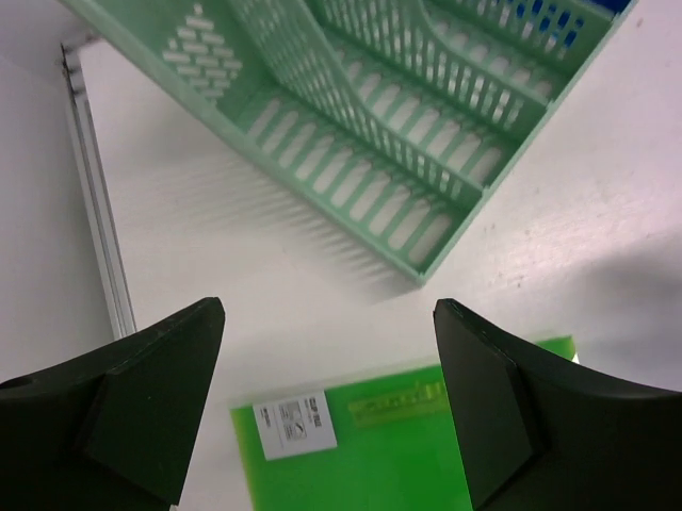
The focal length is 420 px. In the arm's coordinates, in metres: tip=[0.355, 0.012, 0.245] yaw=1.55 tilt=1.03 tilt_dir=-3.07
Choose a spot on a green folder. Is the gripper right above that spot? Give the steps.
Green folder: at (394, 462)
Where the gripper would land: (382, 314)
Error right in the picture ≈ 0.010 m
Error up in the picture ≈ -0.132 m
Picture right, in the arm's axes = (cos(yaw), sin(yaw)) = (cos(1.55), sin(1.55)) = (0.021, 1.000)
Picture up, in the arm's axes = (-sin(yaw), cos(yaw)) = (-1.000, 0.021)
Move = error right * picture right + error up * picture up = 0.010 * (0.021, 1.000) + (-0.132) * (-1.000, 0.021) = (0.132, 0.007) m
Goal = tip + move = (0.355, 0.012) + (0.132, 0.007) = (0.487, 0.019) m
Distance to move = sqrt(0.132^2 + 0.007^2) = 0.132 m
Lined up (within 0.02 m)? 0.132 >= 0.02, so no
